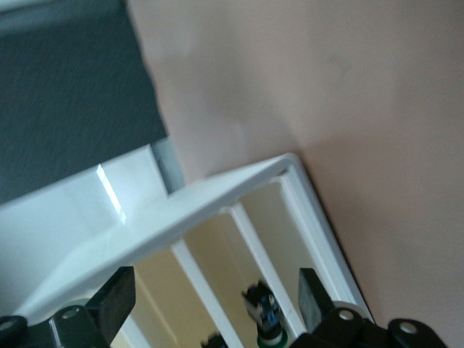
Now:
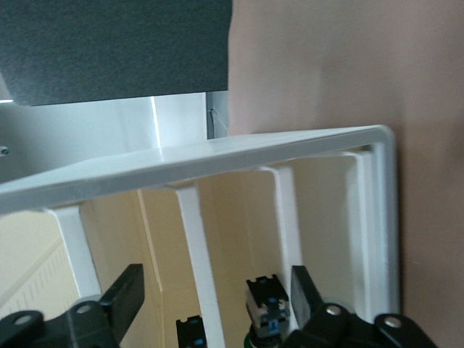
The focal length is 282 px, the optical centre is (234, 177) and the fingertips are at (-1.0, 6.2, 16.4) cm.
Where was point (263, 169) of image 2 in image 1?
[222, 210]
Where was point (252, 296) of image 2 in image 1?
[249, 301]
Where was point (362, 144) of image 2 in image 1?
[280, 170]
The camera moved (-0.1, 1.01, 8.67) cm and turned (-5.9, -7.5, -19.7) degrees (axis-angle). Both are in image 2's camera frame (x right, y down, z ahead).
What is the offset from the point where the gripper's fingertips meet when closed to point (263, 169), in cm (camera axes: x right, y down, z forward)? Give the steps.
In image 1: (222, 210)
Lens distortion: small
With the camera's turn undone = (222, 210) rotated by (5.9, 7.5, 19.7) degrees = (253, 182)
Parallax in y = 182 − 169 = 13 px
Pixels from centre = 182 − 177 = 5 px
Depth = (focal length × move down − pixels from centre × move ahead) ÷ parallax = (282 × 1.01 − 5 × 8.67) ÷ 13 = (284.82 − 43.35) ÷ 13 = 241.47 ÷ 13 = 18.6 cm
Right of the camera = (x − centre x) × depth ÷ focal length = (263 − 234) × 18.6 ÷ 282 = 1.9 cm
Down from the camera = (y − centre y) × depth ÷ focal length = (169 − 177) × 18.6 ÷ 282 = -0.5 cm
From the fingertips = (right, down, depth) − fingertips = (1.9, -0.5, 18.6) − (-1.0, 6.2, 16.4) = (2.9, -6.7, 2.2) cm
Between the fingers? no
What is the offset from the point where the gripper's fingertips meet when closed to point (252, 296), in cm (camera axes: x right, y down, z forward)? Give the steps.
In image 1: (249, 301)
Lens distortion: small
With the camera's turn undone = (249, 301) rotated by (5.9, 7.5, 19.7) degrees = (248, 273)
Parallax in y = 273 − 296 = -23 px
Pixels from centre = 273 − 177 = 96 px
Depth = (focal length × move down − pixels from centre × move ahead) ÷ parallax = (282 × 1.01 − 96 × 8.67) ÷ (-23) = (284.82 − 832.32) ÷ (-23) = -547.5 ÷ (-23) = 23.8 cm
Right of the camera = (x − centre x) × depth ÷ focal length = (252 − 234) × 23.8 ÷ 282 = 1.5 cm
Down from the camera = (y − centre y) × depth ÷ focal length = (296 − 177) × 23.8 ÷ 282 = 10.0 cm
From the fingertips = (right, down, depth) − fingertips = (1.5, 10.0, 23.8) − (-1.0, 6.2, 16.4) = (2.5, 3.8, 7.4) cm
Between the fingers? no
